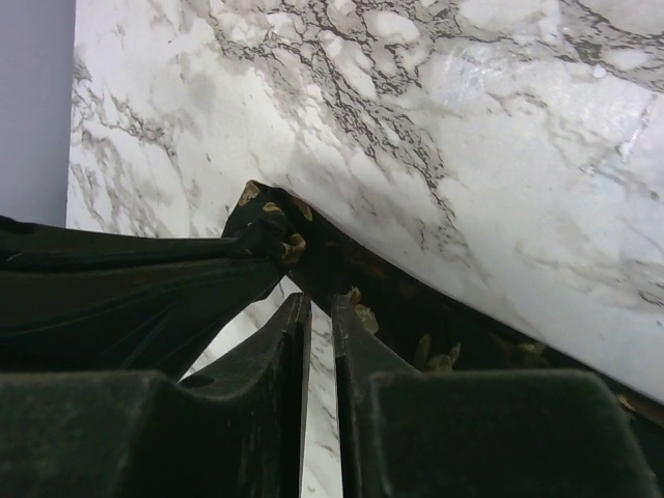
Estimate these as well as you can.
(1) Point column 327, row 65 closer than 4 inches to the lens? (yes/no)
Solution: no
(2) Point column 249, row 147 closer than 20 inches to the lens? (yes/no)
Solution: yes
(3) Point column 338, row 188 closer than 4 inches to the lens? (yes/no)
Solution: no
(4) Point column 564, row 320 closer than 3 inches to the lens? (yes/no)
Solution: no
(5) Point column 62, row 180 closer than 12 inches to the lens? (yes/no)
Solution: no
